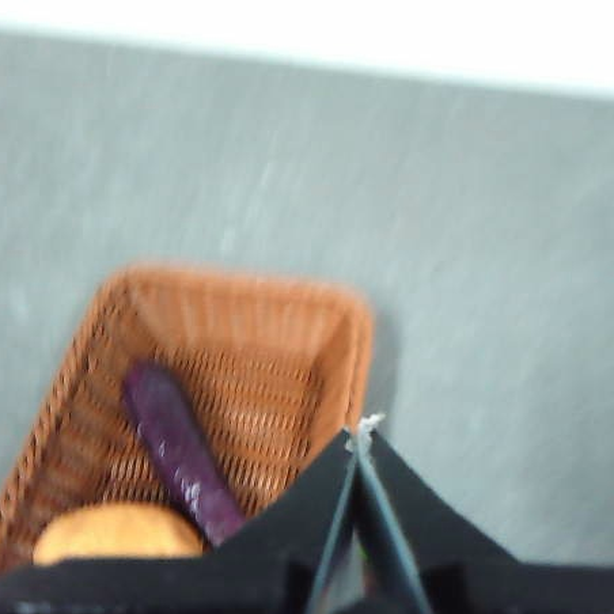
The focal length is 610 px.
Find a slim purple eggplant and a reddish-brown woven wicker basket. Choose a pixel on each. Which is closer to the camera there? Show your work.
Slim purple eggplant: pixel (156, 404), depth ≈ 39.6 cm
Reddish-brown woven wicker basket: pixel (268, 353), depth ≈ 47.0 cm
Comparison: 39.6 < 47.0
Closer: slim purple eggplant
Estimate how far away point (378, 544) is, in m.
0.100
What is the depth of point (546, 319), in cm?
50.7
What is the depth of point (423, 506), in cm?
9.5
